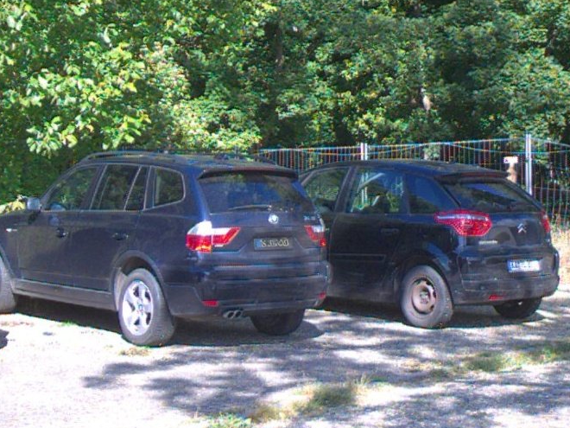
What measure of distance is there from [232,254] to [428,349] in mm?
2091

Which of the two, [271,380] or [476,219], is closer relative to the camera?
[271,380]

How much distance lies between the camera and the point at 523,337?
13.9 m

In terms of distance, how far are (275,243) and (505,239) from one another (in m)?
2.77

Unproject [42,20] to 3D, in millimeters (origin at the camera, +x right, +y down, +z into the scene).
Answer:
(-3406, -2590, 19551)

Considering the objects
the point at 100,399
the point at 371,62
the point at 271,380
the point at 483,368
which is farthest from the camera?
the point at 371,62

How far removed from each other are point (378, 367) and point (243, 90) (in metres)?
29.6

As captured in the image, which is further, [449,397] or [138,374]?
[138,374]

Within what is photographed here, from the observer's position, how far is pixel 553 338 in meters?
13.8

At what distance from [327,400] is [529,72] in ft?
96.8

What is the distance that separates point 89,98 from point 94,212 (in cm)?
659

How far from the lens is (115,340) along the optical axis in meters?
12.9

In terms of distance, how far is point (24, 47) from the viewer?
18.7 m

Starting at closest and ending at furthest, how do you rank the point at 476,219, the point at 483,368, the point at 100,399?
the point at 100,399 < the point at 483,368 < the point at 476,219

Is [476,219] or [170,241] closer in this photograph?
[170,241]

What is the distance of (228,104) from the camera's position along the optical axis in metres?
36.3

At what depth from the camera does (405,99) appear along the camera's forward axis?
4004 cm

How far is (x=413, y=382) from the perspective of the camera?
36.1 feet

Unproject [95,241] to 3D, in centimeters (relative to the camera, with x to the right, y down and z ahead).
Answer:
(-178, 24, 1307)

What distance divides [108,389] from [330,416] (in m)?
1.82

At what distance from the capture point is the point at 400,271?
48.1 feet

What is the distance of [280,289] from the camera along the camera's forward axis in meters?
12.4

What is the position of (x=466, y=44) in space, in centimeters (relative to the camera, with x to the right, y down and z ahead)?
(517, -458, 3954)
